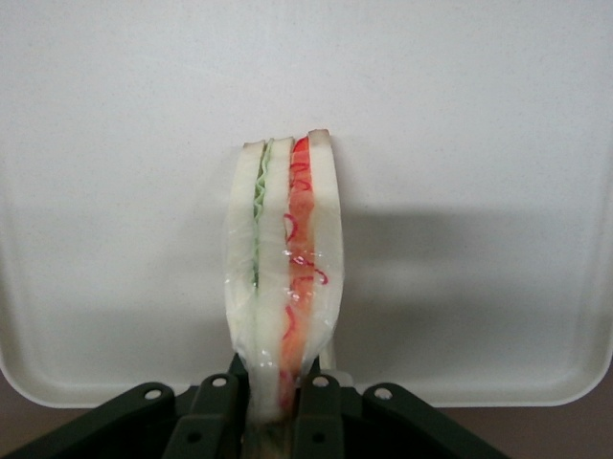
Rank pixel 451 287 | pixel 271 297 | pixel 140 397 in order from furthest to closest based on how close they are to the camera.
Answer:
pixel 451 287
pixel 271 297
pixel 140 397

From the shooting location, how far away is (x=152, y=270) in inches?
8.85

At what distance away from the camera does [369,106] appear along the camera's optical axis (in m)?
0.200

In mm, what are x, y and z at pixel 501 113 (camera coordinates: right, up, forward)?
(104, 66, 200)

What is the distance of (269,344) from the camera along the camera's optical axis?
0.138 m

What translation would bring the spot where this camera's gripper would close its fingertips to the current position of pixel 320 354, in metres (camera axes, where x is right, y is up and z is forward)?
(0.016, 0.006, -0.020)

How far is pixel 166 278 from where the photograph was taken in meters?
0.226

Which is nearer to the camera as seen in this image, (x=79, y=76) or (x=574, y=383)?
(x=79, y=76)

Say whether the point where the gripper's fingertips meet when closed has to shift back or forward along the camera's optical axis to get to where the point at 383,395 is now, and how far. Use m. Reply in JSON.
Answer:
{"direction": "back", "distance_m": 0.056}

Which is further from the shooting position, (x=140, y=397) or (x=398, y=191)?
(x=398, y=191)

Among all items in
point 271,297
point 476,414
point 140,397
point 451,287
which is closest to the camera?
point 140,397

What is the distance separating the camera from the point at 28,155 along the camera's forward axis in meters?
0.209

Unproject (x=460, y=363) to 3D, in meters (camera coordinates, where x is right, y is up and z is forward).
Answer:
(0.097, -0.083, 0.238)

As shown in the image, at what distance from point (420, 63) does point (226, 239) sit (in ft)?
0.446

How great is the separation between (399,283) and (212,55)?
0.544ft

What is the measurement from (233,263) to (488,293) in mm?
158

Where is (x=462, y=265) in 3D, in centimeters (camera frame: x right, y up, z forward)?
(9.1, -1.8, 22.1)

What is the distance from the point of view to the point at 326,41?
0.192m

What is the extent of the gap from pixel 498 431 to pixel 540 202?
15.7cm

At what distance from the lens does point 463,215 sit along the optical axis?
0.214m

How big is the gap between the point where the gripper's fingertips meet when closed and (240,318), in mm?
30

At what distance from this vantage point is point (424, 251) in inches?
8.64

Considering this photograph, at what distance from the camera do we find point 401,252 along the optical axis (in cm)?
22.0

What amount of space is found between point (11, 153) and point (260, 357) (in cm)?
19.0

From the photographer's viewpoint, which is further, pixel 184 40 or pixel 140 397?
pixel 184 40

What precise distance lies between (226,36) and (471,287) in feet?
0.651

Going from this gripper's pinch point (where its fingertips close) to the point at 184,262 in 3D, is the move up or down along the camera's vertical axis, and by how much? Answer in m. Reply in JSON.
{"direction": "up", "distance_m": 0.035}
